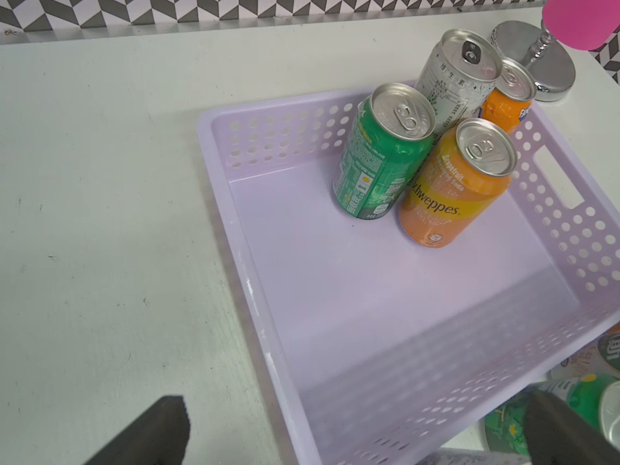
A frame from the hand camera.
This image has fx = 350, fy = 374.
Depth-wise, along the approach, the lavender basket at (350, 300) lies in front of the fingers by 0.18 m.
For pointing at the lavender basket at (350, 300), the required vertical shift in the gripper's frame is down.
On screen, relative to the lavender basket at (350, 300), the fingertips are lower.
